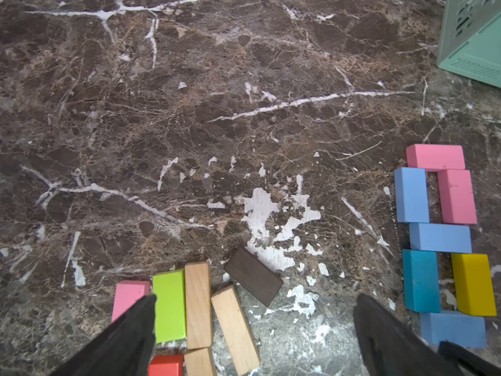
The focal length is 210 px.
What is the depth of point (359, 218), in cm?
25.3
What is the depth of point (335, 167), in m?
0.262
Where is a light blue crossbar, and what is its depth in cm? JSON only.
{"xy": [441, 237], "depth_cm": 24.0}
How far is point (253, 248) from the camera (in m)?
0.240
